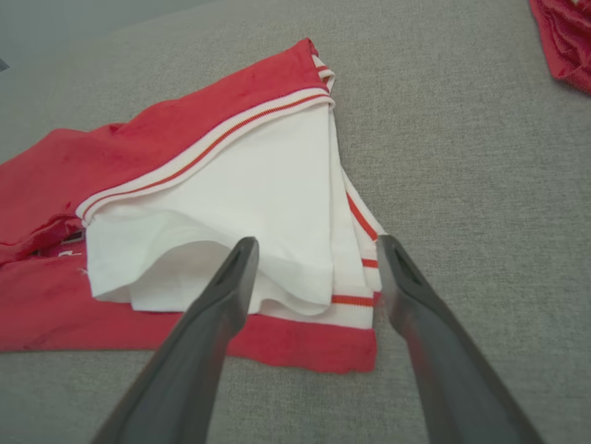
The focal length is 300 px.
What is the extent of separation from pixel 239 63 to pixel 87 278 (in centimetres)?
19.7

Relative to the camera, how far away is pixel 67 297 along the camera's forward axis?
0.584 feet

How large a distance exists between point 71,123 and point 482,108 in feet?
1.114

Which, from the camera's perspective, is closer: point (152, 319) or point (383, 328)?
point (383, 328)

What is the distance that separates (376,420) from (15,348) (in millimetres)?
214

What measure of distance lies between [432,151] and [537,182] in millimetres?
52

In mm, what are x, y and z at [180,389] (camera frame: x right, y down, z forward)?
(-23, 34, 61)

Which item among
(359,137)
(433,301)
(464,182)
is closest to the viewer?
(433,301)

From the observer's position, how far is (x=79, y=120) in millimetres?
284

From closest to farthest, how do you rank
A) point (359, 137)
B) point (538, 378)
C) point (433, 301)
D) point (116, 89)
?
point (433, 301)
point (538, 378)
point (359, 137)
point (116, 89)

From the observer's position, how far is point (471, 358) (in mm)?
63

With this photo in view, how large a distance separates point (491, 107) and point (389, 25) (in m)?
0.114

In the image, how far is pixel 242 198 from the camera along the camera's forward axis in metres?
0.162

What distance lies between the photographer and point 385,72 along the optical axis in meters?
0.203

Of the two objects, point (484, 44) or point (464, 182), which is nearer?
point (464, 182)

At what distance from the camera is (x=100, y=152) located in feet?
0.638

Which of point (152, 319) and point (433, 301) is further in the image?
point (152, 319)

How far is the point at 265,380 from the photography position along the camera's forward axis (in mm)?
143

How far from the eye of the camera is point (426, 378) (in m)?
0.068

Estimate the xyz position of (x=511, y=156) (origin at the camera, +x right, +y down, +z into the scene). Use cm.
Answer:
(11.1, -3.4, 15.2)

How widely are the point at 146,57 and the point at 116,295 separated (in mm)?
278

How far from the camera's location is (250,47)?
0.869ft

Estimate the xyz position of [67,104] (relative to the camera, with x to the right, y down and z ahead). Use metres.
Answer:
(-0.234, -0.120, 0.310)
